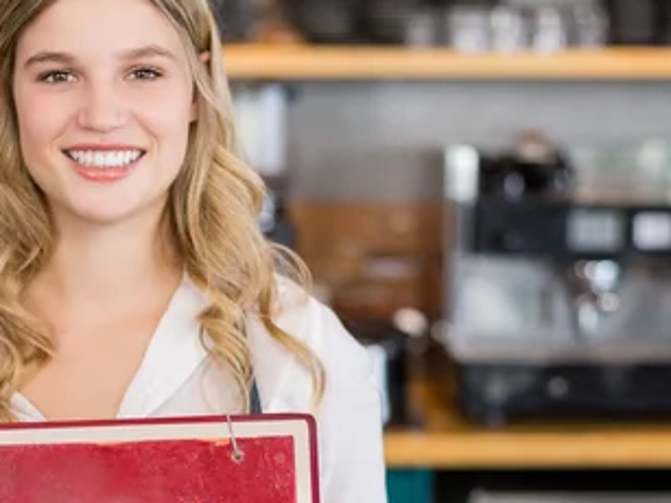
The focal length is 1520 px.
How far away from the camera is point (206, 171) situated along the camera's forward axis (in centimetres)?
157

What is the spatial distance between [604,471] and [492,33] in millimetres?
1159

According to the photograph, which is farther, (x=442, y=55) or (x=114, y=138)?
(x=442, y=55)

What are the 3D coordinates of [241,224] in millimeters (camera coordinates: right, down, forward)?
(-99, -29, 1598)

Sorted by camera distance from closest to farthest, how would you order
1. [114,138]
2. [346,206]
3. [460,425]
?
[114,138] < [460,425] < [346,206]

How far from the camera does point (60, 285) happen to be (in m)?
1.55

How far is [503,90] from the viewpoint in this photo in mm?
4264

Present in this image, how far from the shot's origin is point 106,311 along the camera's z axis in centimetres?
155

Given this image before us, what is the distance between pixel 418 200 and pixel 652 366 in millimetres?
1076

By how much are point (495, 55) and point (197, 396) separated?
2.49 m

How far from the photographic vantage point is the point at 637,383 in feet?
11.2

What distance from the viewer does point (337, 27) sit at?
12.8 ft

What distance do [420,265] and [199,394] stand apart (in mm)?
2781

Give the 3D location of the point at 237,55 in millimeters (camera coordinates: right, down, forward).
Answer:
(-246, -490, 3821)

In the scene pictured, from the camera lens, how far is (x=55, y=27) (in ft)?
4.70

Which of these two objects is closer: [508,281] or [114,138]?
[114,138]

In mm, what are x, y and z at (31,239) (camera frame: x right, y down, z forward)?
(-313, -12, 1564)

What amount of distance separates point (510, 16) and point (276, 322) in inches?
98.3

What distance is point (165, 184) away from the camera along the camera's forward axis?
147cm

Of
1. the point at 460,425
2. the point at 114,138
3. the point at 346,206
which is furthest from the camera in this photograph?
the point at 346,206

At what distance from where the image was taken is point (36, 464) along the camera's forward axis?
4.23ft

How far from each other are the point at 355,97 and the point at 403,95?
134 millimetres

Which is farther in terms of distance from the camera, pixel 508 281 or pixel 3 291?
pixel 508 281
